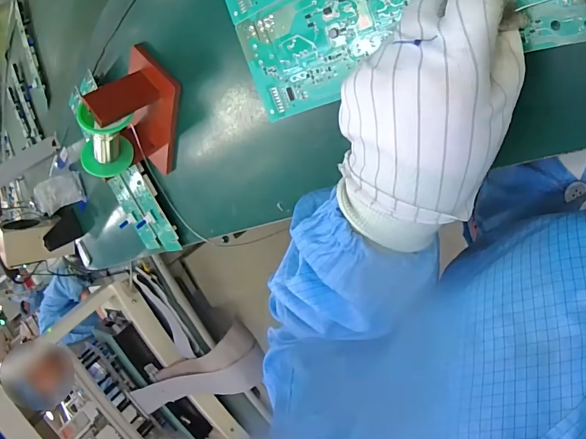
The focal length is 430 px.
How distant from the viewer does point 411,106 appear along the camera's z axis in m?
0.176

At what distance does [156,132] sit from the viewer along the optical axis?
1.632ft

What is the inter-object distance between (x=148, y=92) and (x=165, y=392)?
0.949 metres

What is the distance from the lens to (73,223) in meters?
1.096

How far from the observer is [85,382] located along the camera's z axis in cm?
104.6

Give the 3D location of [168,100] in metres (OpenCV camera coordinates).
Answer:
(-0.145, -0.127, 0.447)

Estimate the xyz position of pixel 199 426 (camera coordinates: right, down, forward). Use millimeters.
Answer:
(-346, 642, 1234)

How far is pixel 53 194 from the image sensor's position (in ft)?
2.857

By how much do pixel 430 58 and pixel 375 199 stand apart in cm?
7.6

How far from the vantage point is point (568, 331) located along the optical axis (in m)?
0.155

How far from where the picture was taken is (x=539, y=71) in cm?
21.2

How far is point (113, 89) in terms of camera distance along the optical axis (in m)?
0.442

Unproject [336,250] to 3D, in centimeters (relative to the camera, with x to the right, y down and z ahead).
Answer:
(2.5, 1.7, 24.1)

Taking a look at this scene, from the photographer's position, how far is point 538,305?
17.0cm
